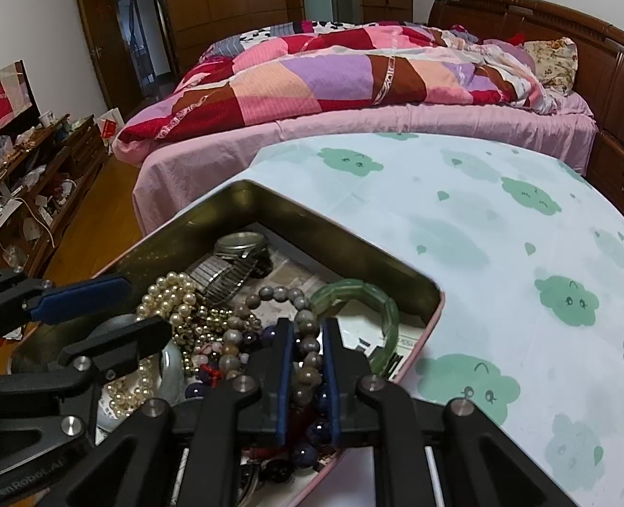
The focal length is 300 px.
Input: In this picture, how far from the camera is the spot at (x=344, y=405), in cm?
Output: The camera is 7.4 cm from the spot at (x=344, y=405).
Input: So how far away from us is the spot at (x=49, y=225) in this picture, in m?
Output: It's about 1.114 m away.
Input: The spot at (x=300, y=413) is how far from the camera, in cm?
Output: Looks like 11.0 cm.
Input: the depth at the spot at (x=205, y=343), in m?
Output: Somewhere near 0.147 m.
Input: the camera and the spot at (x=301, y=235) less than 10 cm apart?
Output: Nope
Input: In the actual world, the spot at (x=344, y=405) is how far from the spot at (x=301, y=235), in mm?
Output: Estimated: 127 mm.
